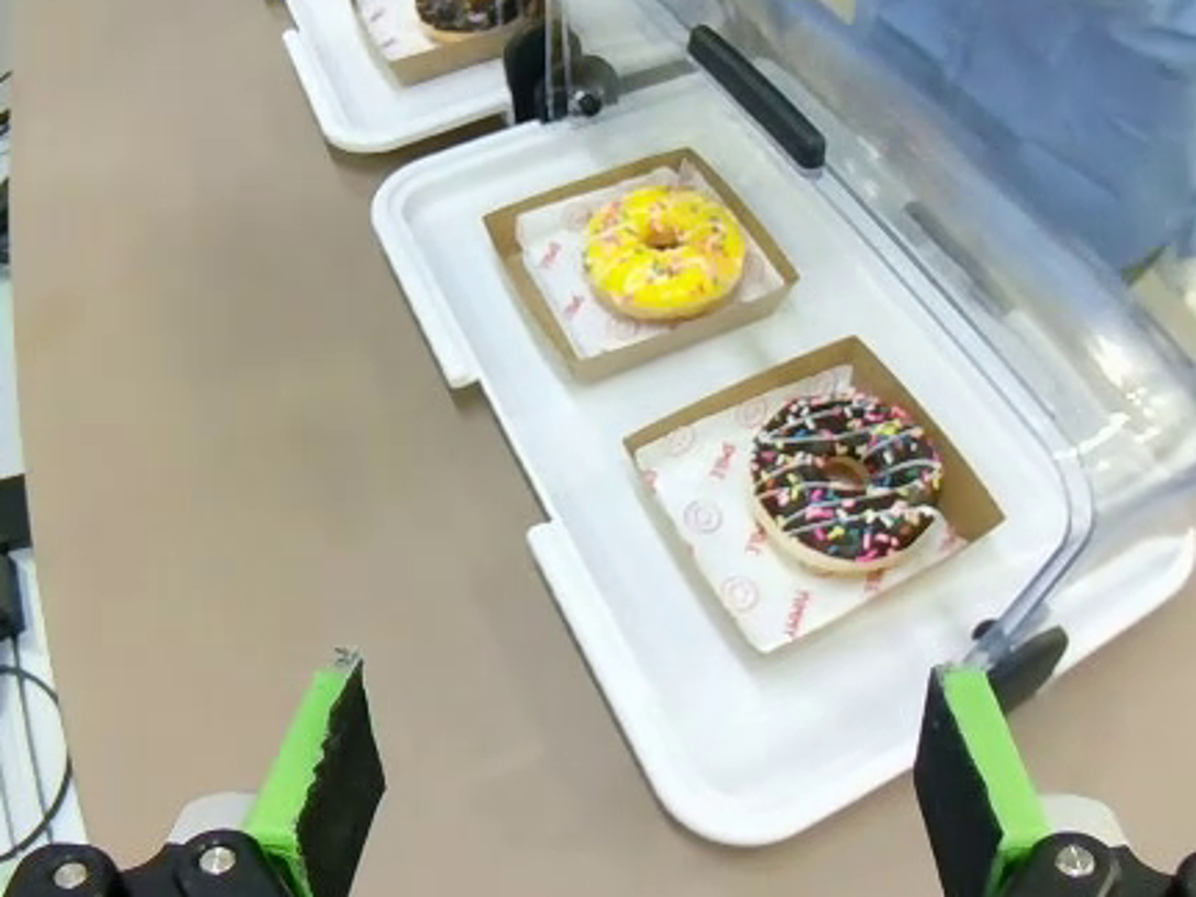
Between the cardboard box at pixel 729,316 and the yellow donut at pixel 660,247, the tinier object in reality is the yellow donut.
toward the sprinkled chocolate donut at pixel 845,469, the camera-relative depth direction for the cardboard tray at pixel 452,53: closer
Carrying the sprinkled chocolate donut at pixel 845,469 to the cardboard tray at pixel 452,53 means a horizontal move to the left in the frame.
